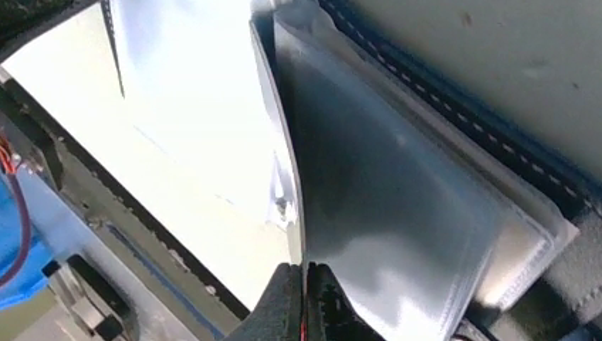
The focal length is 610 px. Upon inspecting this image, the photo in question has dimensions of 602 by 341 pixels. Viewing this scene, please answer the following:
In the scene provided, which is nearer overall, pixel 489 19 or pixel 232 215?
pixel 489 19

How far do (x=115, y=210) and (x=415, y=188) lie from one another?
0.929 feet

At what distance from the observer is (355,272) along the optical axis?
6.02 inches

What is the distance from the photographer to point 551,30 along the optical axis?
3.55 inches

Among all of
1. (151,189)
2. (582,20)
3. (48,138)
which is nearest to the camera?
(582,20)

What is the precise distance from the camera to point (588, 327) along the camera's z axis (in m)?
0.12

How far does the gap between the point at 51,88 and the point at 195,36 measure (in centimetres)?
18.1

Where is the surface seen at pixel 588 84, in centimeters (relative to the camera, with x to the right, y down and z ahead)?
(4.3, -1.3, 9.1)

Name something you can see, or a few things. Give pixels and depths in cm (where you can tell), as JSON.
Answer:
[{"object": "cover", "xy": [589, 220], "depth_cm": 10.2}, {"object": "clear sleeve", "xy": [384, 199]}]

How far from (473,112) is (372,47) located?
2.2 centimetres

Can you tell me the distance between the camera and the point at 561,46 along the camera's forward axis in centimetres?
9.0

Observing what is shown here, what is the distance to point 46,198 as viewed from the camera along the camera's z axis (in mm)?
504

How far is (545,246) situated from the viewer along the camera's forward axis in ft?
0.35

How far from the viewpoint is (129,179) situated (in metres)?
0.31

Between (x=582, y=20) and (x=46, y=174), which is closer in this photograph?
(x=582, y=20)

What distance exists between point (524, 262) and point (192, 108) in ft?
0.35

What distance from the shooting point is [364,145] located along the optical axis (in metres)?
0.13

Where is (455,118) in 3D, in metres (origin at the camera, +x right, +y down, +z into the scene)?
(0.028, -0.009, 0.110)
